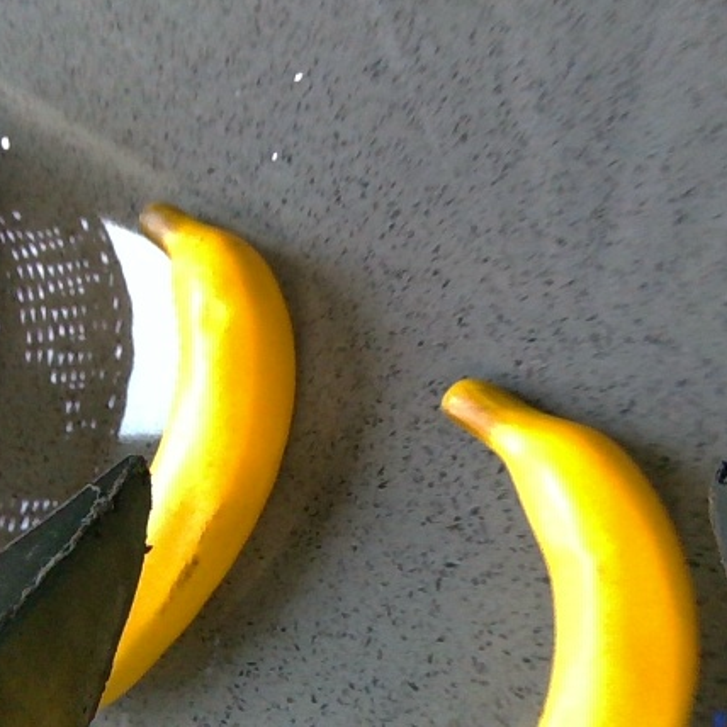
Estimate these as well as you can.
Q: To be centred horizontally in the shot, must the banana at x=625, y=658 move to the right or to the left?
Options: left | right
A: left
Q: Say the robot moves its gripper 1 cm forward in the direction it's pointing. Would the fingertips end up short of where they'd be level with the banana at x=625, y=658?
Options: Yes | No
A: Yes
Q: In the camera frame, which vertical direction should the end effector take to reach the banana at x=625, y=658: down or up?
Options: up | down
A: down
